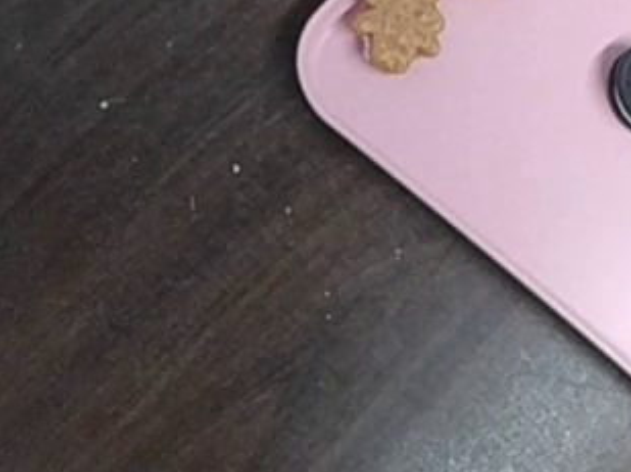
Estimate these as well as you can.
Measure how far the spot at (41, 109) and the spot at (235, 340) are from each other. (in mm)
128 millimetres
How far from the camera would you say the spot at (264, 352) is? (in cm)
27.9 centimetres
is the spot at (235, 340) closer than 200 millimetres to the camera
no
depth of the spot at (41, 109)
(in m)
0.276 metres
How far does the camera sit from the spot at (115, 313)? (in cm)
27.4 centimetres
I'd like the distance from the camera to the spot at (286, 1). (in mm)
292 millimetres
